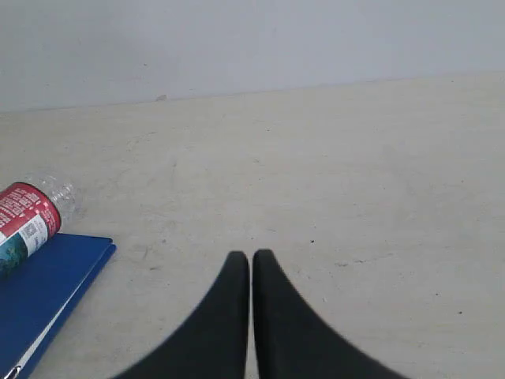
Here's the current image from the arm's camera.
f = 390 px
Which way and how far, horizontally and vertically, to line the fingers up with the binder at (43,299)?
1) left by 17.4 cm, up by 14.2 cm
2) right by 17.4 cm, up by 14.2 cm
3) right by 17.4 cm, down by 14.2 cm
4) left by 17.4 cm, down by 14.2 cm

4)

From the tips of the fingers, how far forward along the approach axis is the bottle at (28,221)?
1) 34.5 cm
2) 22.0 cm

2)

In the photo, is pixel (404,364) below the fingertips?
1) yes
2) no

1)

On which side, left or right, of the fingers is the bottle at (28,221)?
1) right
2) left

2)

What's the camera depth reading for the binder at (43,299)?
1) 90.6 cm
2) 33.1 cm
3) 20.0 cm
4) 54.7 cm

2)

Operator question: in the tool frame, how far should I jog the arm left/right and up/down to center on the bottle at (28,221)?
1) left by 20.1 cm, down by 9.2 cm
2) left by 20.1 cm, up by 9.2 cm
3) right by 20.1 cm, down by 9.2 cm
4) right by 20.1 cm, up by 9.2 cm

1)

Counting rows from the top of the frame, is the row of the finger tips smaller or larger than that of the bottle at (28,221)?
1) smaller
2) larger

2)

